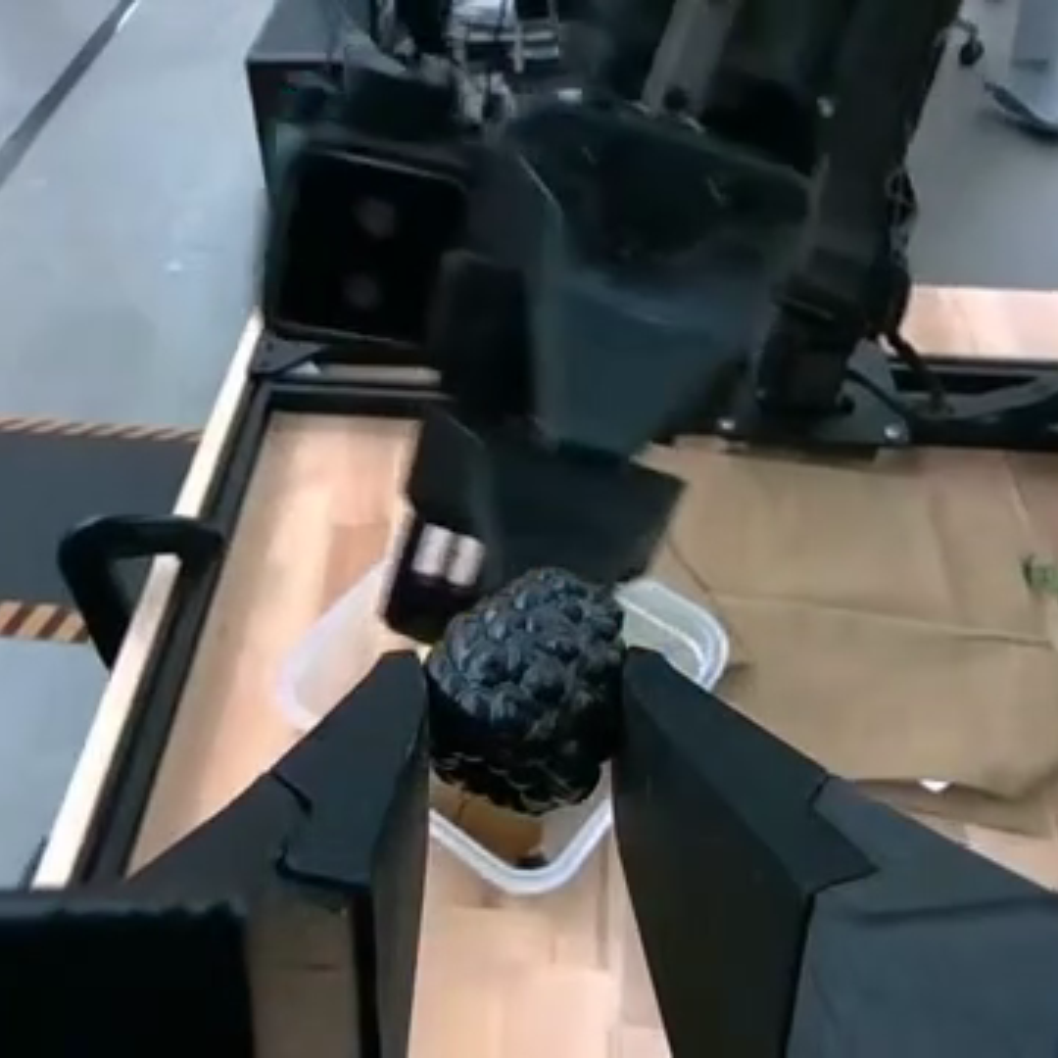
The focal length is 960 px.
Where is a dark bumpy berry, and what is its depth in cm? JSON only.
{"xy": [530, 650], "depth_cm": 10.4}
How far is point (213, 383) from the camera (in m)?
2.03
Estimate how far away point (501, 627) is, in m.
0.11
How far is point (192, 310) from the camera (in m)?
2.21
